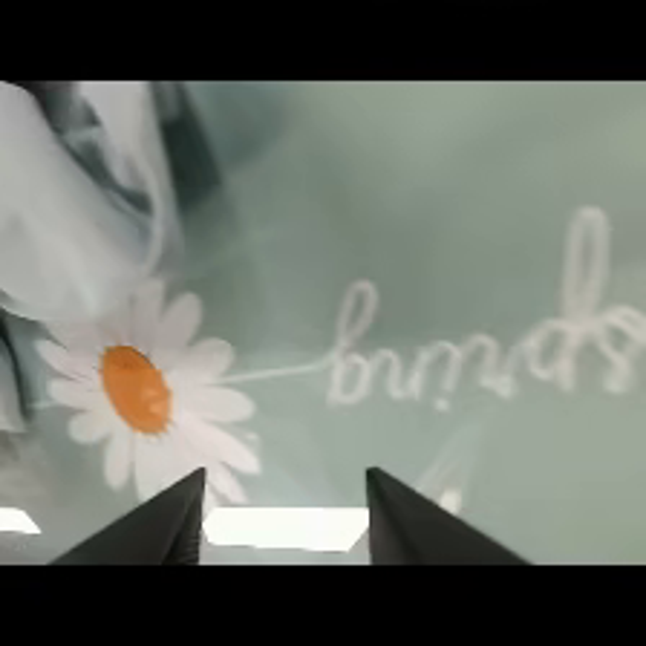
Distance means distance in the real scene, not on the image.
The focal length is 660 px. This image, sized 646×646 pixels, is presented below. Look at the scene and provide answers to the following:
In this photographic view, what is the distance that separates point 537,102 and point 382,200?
4.9 cm

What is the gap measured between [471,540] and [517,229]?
8.7 cm

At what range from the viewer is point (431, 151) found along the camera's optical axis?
183 millimetres

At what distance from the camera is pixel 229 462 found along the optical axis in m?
0.282

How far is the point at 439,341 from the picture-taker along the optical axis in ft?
0.676

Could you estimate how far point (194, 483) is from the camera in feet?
0.591

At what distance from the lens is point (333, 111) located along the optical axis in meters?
0.195

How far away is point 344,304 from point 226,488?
112 mm

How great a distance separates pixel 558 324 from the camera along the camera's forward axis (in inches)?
7.26

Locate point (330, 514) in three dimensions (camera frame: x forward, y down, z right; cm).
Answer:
(26.1, 6.2, 2.0)

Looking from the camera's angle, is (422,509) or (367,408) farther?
(367,408)

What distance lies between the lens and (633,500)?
0.632 feet

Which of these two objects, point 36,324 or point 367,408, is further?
point 36,324

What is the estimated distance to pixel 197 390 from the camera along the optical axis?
0.903ft

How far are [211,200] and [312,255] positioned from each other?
43mm

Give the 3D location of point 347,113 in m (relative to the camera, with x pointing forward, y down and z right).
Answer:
(0.192, -0.071, 0.019)

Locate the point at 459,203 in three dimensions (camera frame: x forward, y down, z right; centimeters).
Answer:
(18.5, -4.4, 5.0)

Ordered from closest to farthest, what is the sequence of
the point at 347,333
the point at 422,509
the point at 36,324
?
the point at 422,509, the point at 347,333, the point at 36,324

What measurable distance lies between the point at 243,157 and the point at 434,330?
84 millimetres

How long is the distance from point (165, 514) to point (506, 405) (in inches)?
4.29

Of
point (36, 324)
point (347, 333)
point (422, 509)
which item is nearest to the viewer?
point (422, 509)

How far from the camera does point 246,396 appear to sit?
0.857ft
